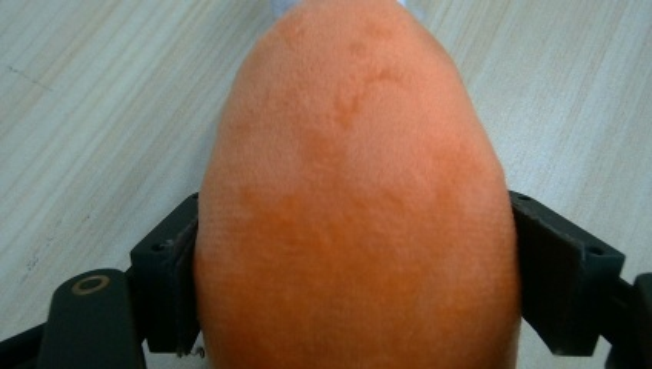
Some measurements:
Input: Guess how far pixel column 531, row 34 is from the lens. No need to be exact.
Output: ~0.13 m
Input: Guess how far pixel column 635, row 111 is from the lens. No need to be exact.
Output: ~0.12 m
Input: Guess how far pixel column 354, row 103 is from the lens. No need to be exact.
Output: ~0.07 m
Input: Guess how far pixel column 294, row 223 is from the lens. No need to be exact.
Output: ~0.06 m
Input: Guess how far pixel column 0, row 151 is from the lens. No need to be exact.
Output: ~0.11 m
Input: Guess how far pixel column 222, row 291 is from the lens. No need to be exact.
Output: ~0.06 m
